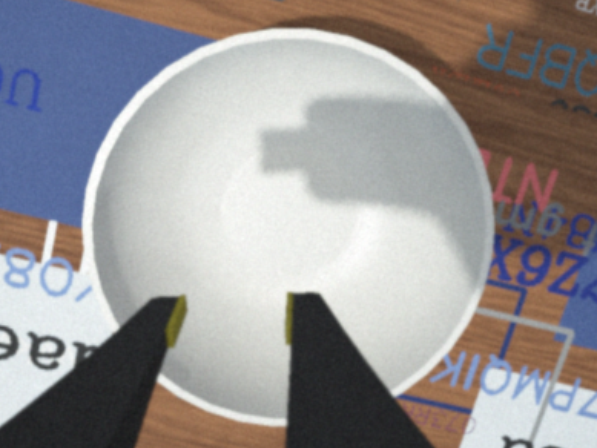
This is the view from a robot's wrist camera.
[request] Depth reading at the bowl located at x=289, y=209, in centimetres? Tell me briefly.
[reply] 26.1 centimeters or so.
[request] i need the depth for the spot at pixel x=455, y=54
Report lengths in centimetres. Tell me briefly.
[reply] Close to 25.1 centimeters.
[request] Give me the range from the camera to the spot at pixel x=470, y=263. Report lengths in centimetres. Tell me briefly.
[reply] It's 23.0 centimeters away.
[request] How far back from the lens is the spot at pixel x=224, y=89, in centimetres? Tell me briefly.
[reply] The depth is 23.1 centimeters.
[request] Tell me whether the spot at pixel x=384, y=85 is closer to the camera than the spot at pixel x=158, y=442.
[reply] Yep
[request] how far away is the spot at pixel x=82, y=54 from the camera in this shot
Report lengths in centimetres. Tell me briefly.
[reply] Roughly 24.6 centimeters from the viewpoint.
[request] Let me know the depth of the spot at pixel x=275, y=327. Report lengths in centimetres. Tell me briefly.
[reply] About 26.5 centimeters.
